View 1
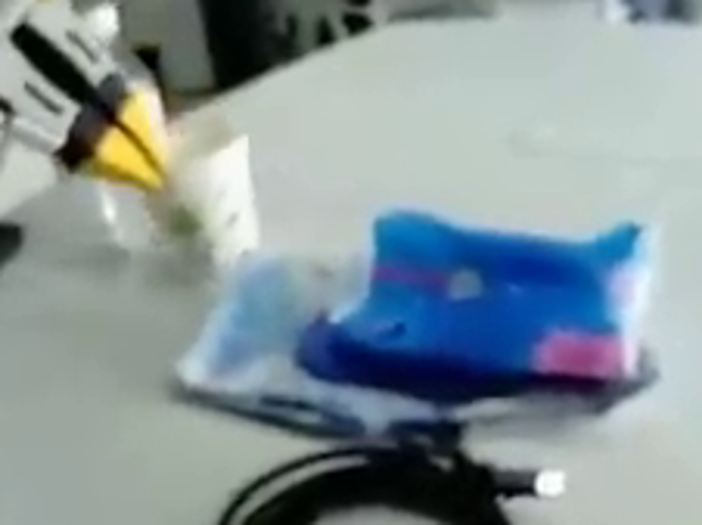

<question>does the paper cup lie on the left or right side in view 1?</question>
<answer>left</answer>
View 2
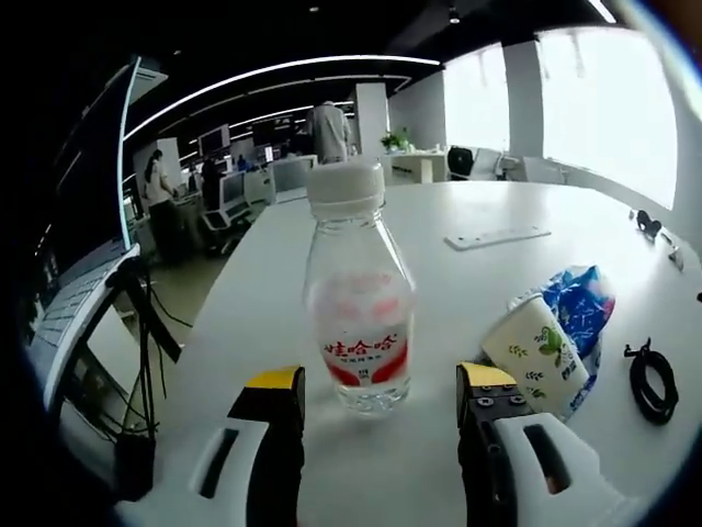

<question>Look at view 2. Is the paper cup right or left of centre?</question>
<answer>right</answer>
